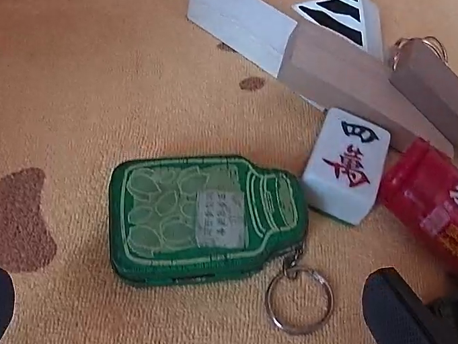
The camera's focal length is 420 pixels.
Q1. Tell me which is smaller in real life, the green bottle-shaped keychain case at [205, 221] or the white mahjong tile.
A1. white mahjong tile

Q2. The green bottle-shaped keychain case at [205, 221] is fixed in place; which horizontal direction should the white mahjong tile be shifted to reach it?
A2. left

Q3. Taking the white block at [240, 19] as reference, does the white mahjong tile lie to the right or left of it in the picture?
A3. right

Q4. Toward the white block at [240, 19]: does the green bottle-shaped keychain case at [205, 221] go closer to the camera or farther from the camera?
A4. farther

